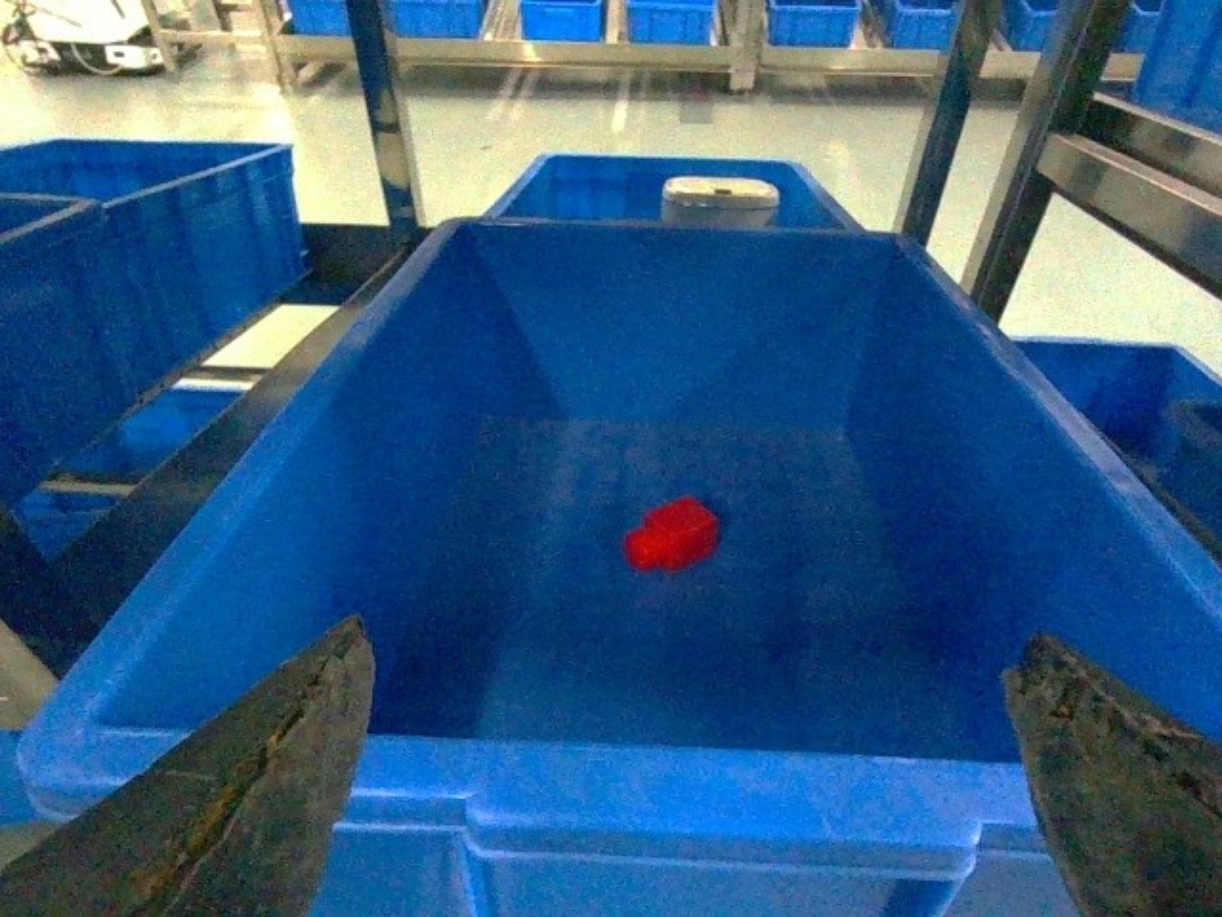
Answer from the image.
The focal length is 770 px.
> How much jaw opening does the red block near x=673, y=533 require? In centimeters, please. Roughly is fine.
That'd be about 4 centimeters.
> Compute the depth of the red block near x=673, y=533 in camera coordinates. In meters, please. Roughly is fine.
Approximately 0.49 meters.
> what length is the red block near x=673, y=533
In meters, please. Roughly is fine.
I'd say 0.07 meters.
